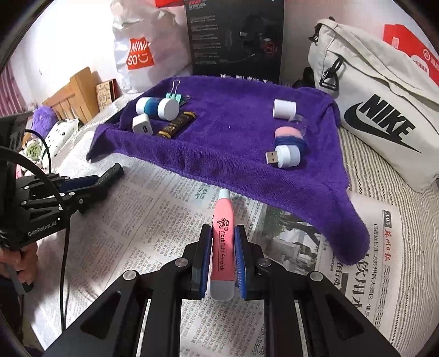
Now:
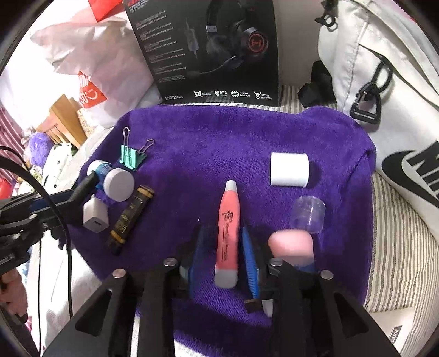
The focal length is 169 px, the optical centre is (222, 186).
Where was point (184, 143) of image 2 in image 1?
[215, 98]
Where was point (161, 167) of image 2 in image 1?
[199, 107]
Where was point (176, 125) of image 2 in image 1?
[210, 88]
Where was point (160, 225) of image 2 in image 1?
[200, 130]
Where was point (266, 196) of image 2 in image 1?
[270, 124]
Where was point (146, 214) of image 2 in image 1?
[189, 126]
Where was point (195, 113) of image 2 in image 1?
[226, 81]
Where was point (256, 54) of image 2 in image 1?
[268, 55]
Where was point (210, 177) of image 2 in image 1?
[235, 112]
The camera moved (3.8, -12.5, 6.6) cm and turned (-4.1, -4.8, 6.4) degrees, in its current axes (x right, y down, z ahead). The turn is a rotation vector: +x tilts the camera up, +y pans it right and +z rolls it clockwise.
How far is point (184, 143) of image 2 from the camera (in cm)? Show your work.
In image 1: (215, 98)
Lens distortion: too large to triangulate
Depth ≈ 20.1 cm
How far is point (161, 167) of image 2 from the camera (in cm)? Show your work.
In image 1: (199, 107)
Lens distortion: too large to triangulate
Depth ≈ 18.8 cm
